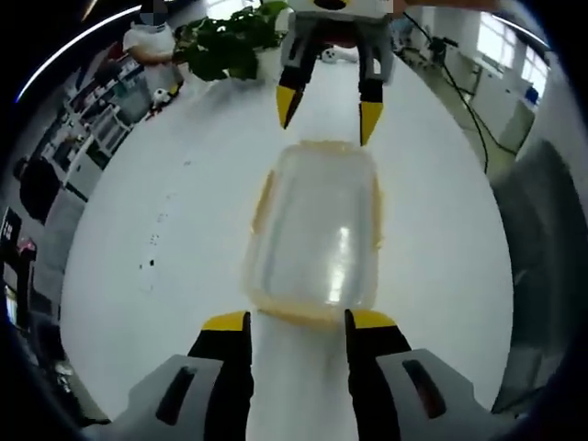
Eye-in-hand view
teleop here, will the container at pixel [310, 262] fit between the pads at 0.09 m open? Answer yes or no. No.
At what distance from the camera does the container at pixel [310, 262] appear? Roughly 22.6 cm.
